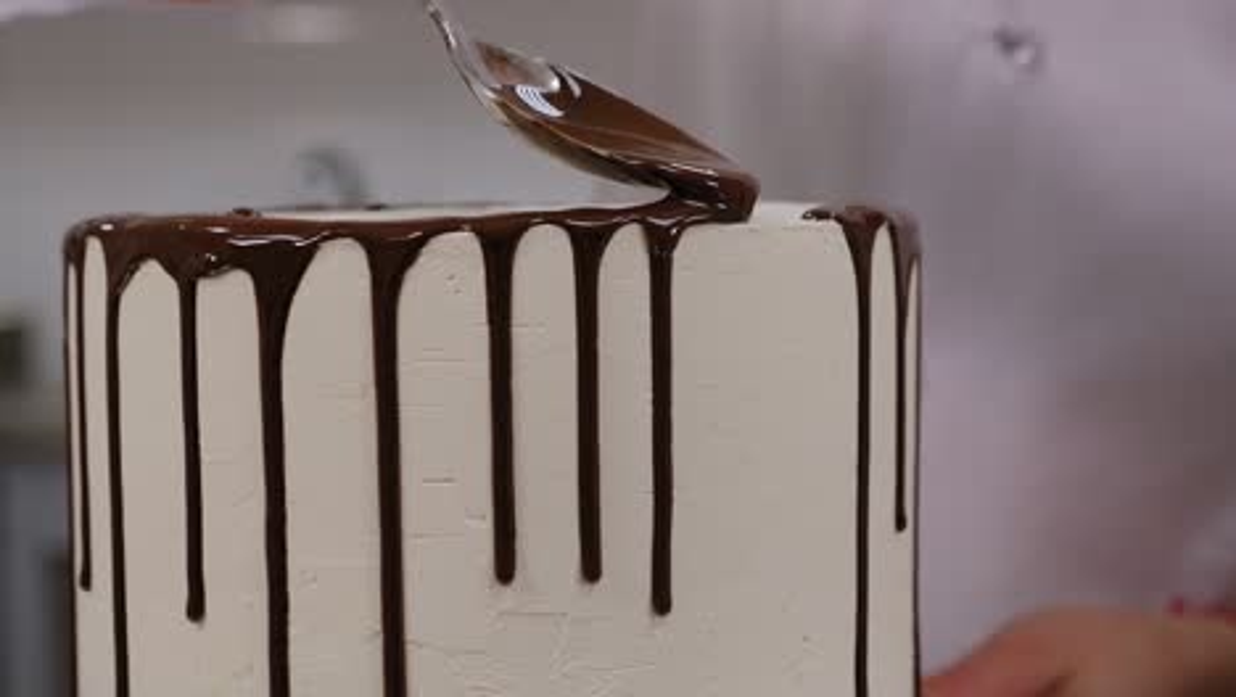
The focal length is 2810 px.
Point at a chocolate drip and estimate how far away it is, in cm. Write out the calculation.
Pixel: (661, 418)
Opposite edges: (661, 236), (664, 613)
Span in pixels = sqrt((664 - 661)^2 + (613 - 236)^2) = 377 px
Physical span: about 7.2 cm
Depth = focal length * physical span / span in pixels = 2810 * 7.2 / 377 = 53.7 cm
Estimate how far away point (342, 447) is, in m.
0.532
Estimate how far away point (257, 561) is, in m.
0.539
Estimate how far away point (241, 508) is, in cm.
53.9
